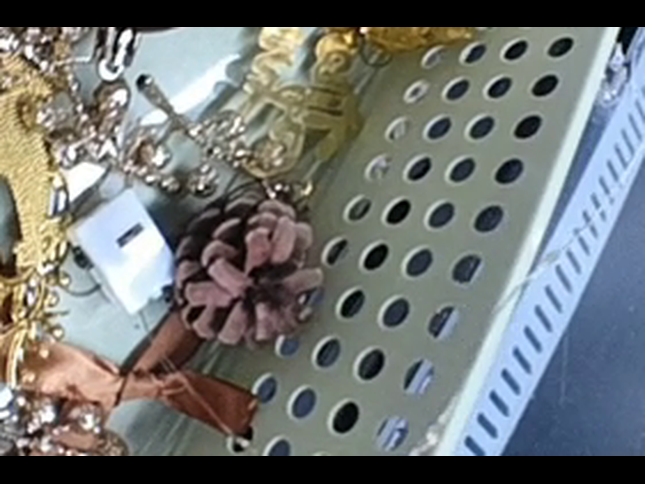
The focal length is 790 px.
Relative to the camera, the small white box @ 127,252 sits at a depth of 0.19 meters.
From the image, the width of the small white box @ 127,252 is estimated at 0.02 meters.
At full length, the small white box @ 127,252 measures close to 0.03 meters.
